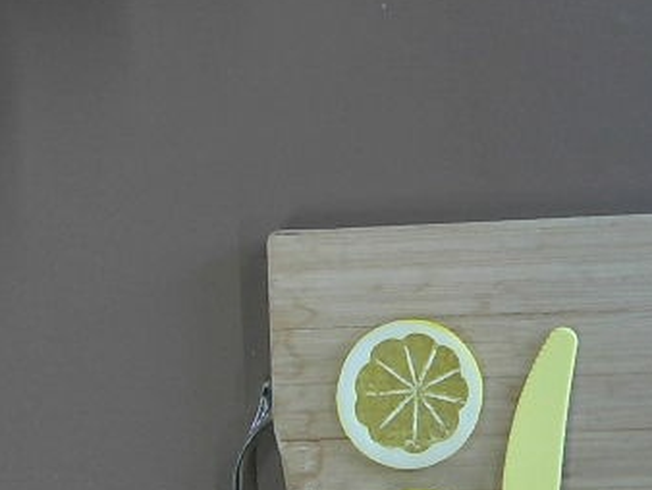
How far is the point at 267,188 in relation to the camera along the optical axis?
36.6 centimetres

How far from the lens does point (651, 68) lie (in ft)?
1.191

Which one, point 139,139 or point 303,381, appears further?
point 139,139

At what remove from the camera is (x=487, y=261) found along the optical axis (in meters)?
0.347

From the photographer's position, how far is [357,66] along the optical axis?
1.206ft

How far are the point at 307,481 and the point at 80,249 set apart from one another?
130 millimetres

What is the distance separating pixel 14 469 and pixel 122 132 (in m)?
0.143

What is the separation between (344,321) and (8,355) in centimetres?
13.7

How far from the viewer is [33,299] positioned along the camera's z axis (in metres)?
0.367

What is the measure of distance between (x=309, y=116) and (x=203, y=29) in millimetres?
57

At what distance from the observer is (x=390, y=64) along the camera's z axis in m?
0.367

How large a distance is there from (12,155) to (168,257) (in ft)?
0.255

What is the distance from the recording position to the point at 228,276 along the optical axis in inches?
14.35

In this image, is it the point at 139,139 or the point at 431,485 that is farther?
the point at 139,139

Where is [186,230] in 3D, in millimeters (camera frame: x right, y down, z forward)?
(-57, -6, 366)

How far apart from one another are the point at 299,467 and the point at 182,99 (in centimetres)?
15.5

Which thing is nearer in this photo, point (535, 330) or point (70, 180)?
point (535, 330)

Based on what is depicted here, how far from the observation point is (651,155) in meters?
0.361

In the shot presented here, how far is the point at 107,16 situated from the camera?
0.373 m

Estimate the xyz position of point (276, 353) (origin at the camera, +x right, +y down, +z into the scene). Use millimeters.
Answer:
(-19, 42, 348)

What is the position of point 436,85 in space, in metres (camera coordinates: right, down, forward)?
(0.045, -0.065, 0.366)
